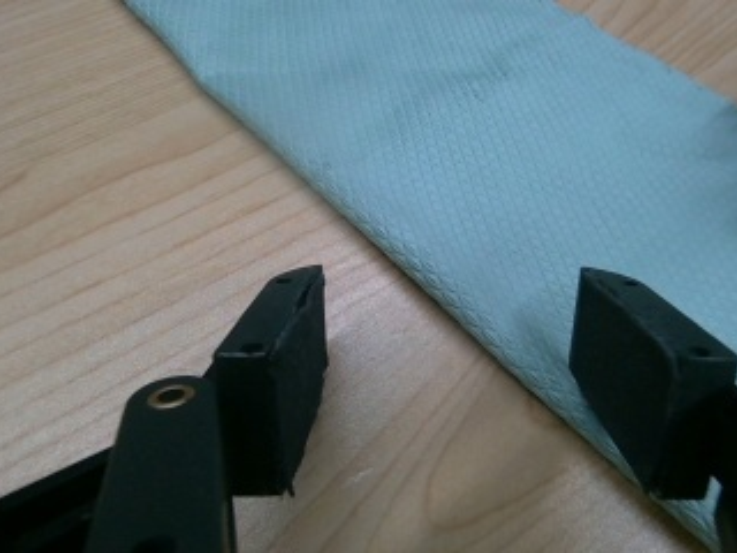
Question: Camera-to-cloth at (510,127) range?
Answer: About 14.5 centimeters

Question: Camera-to-spot at (639,519) range?
Answer: About 9.2 centimeters

Question: Camera-to-spot at (312,372) range?
Answer: About 8.6 centimeters

Question: Camera-to-spot at (47,199) range?
Answer: About 13.3 centimeters

Question: Camera-to-spot at (284,279) range?
Answer: About 9.0 centimeters

